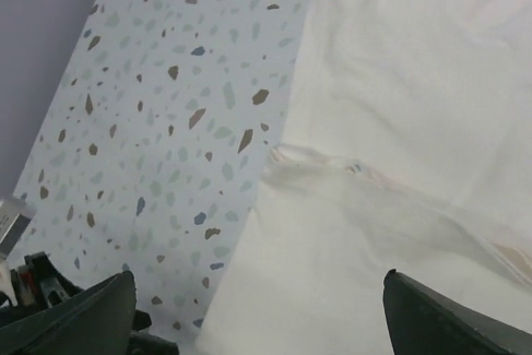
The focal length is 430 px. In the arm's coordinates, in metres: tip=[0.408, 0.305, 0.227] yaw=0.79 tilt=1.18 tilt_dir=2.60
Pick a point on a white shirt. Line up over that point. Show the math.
White shirt: at (395, 127)
Spot straight below the gripper: (401, 312)
Gap right in the image: about 0.010 m
Gap up in the image: about 0.148 m
Image right, in the arm's axes = (cos(yaw), sin(yaw)) = (cos(0.79), sin(0.79)) = (0.704, 0.710)
Image up, in the arm's axes = (-sin(yaw), cos(yaw)) = (-0.710, 0.704)
Move = gap right * image right + gap up * image up = 0.010 * (0.704, 0.710) + 0.148 * (-0.710, 0.704) = (-0.098, 0.111) m
Target = tip + move = (0.408, 0.305) + (-0.098, 0.111) = (0.310, 0.416) m
Distance to move = sqrt((-0.098)^2 + 0.111^2) = 0.148 m
Lined up before the move (within 0.02 m)? 0.148 >= 0.02, so no
